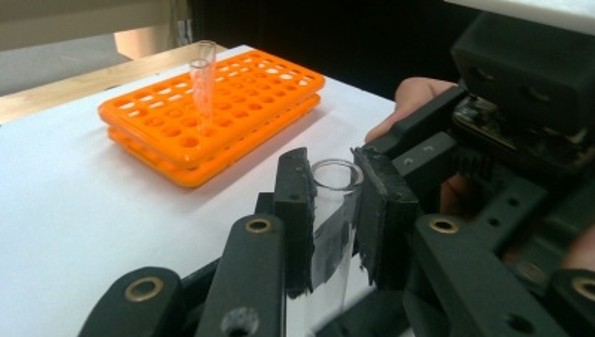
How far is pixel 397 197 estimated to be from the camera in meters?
0.079

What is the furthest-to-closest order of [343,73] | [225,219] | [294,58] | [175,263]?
[294,58] > [343,73] > [225,219] > [175,263]

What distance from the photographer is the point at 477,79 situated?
11.2 centimetres

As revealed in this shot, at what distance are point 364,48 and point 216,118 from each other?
0.904 m

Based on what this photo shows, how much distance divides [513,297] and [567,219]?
6.4cm

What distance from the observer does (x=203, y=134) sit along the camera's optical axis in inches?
11.57

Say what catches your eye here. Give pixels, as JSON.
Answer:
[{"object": "clear test tube", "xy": [330, 216]}]

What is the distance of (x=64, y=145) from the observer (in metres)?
0.328

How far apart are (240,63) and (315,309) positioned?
0.383 metres

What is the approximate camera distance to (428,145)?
133 millimetres

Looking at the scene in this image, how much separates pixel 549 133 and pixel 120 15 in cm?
182.6

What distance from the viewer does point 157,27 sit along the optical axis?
174.1cm

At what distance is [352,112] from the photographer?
46.0cm

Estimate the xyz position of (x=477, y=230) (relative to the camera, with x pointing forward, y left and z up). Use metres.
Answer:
(0.105, -0.059, -0.020)

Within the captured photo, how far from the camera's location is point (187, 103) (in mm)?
330

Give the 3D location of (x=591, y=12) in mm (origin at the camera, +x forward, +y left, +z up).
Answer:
(80, -72, 38)

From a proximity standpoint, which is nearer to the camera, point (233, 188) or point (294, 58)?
point (233, 188)

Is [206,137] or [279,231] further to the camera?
[206,137]
